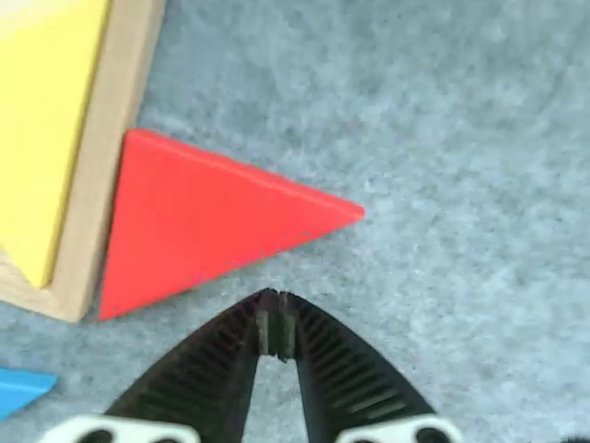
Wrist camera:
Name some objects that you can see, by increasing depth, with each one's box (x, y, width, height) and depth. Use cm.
wooden puzzle tray: [0, 0, 165, 322], 10.4 cm
yellow puzzle piece: [0, 0, 110, 288], 10.7 cm
red triangle block: [99, 129, 265, 190], 12.3 cm
blue puzzle piece: [0, 368, 58, 53], 15.2 cm

